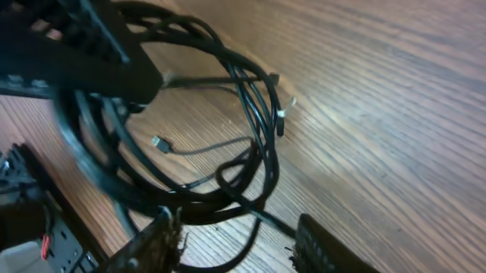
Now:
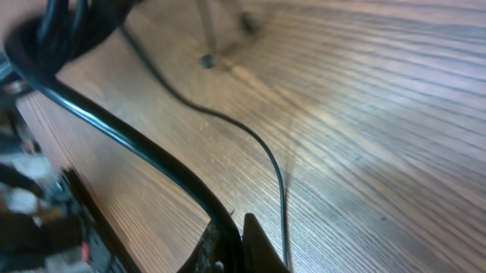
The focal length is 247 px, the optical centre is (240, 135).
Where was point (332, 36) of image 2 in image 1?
[376, 65]
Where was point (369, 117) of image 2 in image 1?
[399, 142]
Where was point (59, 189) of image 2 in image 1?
[7, 166]
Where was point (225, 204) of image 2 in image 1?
hidden
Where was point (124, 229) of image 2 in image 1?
[100, 222]
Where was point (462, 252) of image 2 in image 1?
[459, 260]
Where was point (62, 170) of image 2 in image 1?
[14, 145]
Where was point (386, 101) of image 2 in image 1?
[416, 131]
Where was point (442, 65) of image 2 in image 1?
[465, 110]
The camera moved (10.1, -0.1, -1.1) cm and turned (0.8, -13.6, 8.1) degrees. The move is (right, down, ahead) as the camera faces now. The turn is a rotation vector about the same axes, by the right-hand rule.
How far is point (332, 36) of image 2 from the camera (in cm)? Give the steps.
Match in image 1: (376, 65)
Lens distortion: small
Corrected for the turn = (376, 65) rotated by (-0.8, 13.6, -8.1) degrees = (450, 30)
Disparity in x = 450 - 332 = 118 px
Pixels from centre = 450 - 240 = 210 px
Depth = (focal length × move right - pixels from centre × move ahead) / disparity = (247 × 10.1 - 210 × (-1.1)) / 118 = (2494.7 - (-231)) / 118 = 2725.7 / 118 = 23.1 cm
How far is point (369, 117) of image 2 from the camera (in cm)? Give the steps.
Match in image 1: (399, 142)
Lens distortion: small
Corrected for the turn = (399, 142) rotated by (-0.8, 13.6, -8.1) degrees = (498, 115)
Disparity in x = 498 - 369 = 129 px
Pixels from centre = 498 - 240 = 258 px
Depth = (focal length × move right - pixels from centre × move ahead) / disparity = (247 × 10.1 - 258 × (-1.1)) / 129 = (2494.7 - (-283.8)) / 129 = 2778.5 / 129 = 21.5 cm
